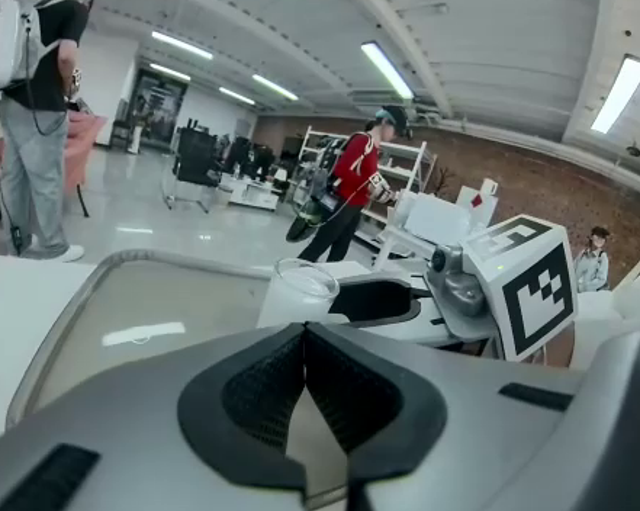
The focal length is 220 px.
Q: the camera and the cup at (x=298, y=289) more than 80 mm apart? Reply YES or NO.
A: YES.
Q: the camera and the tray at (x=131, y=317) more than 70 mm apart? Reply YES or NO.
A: YES.
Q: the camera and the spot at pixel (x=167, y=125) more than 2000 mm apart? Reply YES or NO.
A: YES.
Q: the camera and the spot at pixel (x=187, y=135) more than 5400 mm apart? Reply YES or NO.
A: NO.
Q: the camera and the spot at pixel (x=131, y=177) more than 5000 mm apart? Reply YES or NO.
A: NO.
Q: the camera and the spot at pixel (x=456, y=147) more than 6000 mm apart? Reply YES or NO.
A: NO.
